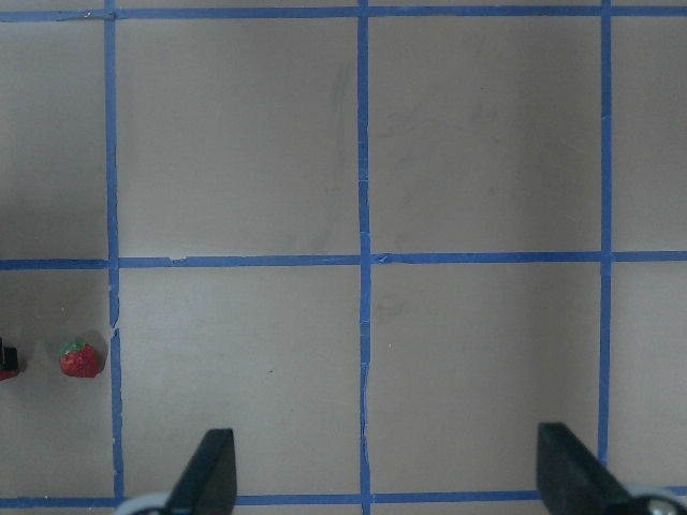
The remaining forward travel before the fingers are even with the small red strawberry at (79, 362) is 29.4 cm.
The lateral offset of the small red strawberry at (79, 362) from the gripper fingertips is 26.2 cm to the left.
